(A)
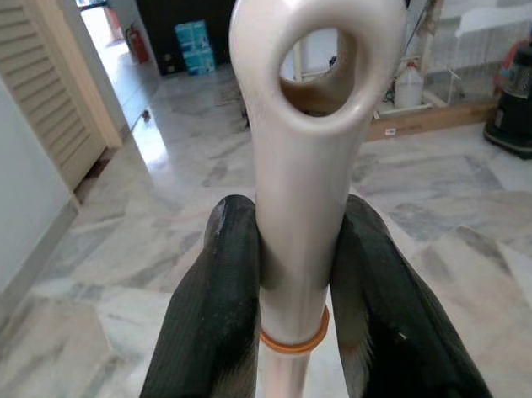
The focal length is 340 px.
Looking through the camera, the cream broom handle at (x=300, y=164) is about 6.6 centimetres away.
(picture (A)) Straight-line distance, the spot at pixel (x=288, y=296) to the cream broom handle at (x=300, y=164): 4.1 centimetres.
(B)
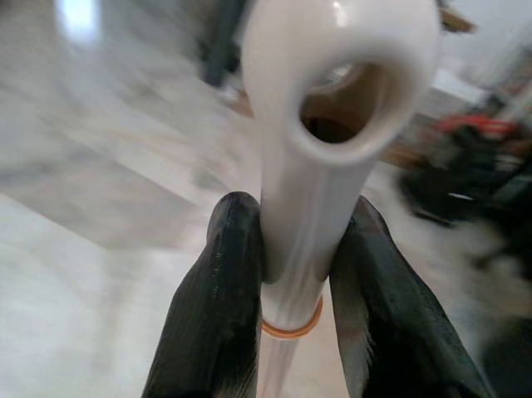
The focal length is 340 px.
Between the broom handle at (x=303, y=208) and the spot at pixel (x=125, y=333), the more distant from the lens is the spot at pixel (x=125, y=333).
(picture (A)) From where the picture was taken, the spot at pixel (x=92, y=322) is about 105.3 centimetres away.
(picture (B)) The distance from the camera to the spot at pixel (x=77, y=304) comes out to 81.9 centimetres.
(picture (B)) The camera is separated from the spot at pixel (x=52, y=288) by 82.4 centimetres.
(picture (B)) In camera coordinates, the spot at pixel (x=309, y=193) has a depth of 6.6 centimetres.
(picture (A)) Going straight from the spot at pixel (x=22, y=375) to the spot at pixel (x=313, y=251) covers 119.6 centimetres.
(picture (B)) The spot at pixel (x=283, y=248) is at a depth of 8.0 centimetres.
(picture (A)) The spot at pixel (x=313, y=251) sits 7.9 centimetres from the camera.
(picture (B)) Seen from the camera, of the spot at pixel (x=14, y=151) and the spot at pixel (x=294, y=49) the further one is the spot at pixel (x=14, y=151).
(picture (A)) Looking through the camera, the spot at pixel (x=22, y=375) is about 94.7 centimetres away.
